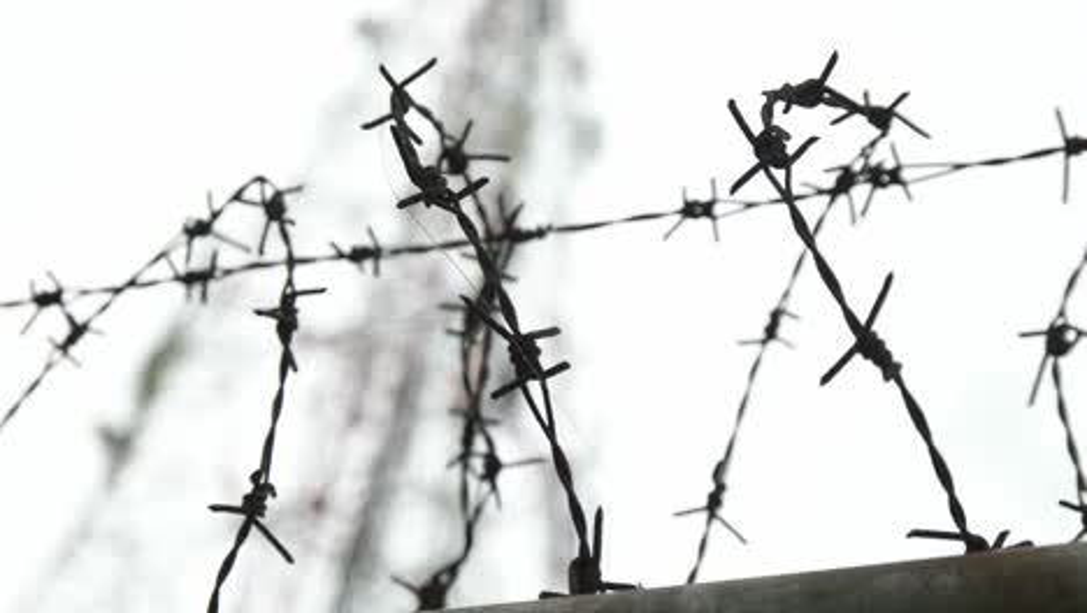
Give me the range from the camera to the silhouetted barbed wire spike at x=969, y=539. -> 48.8 cm
